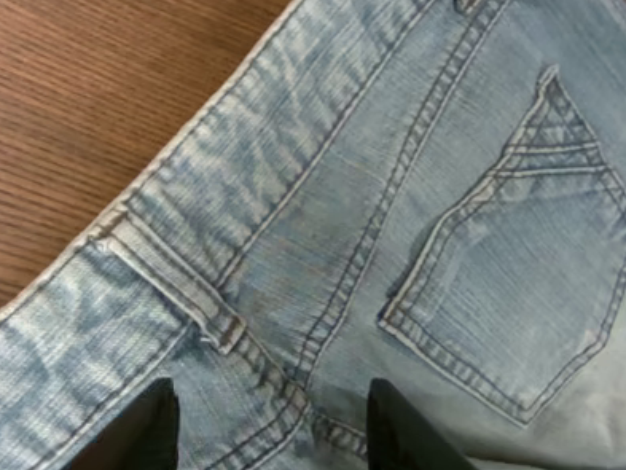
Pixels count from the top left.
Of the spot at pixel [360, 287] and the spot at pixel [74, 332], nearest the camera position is the spot at pixel [74, 332].
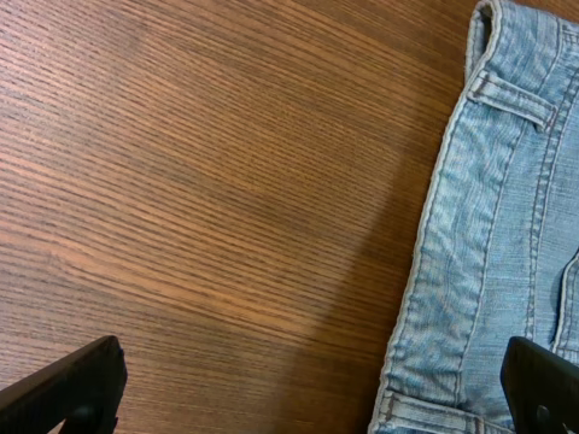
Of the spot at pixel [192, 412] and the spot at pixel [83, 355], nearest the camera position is the spot at pixel [83, 355].
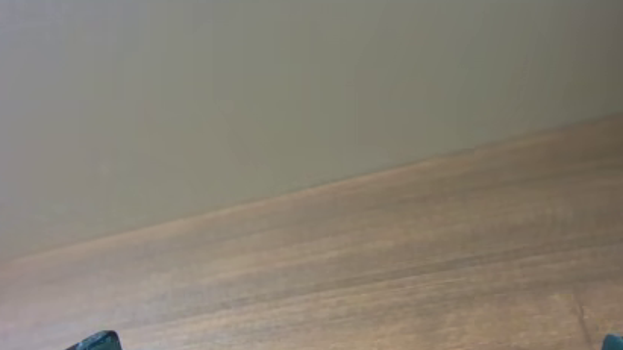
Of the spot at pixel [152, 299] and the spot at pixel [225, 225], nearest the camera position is the spot at pixel [152, 299].
